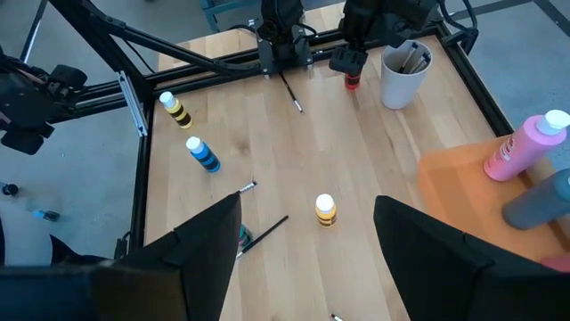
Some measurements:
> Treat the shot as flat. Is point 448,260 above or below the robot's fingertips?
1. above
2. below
2.
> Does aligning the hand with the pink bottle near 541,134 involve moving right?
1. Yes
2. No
1.
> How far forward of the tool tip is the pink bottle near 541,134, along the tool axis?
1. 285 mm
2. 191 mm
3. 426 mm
1.
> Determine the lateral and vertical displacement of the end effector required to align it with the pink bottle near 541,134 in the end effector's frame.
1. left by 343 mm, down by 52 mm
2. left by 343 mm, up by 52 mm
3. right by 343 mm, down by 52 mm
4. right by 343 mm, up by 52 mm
3.
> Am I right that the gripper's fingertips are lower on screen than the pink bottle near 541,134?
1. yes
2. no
1.
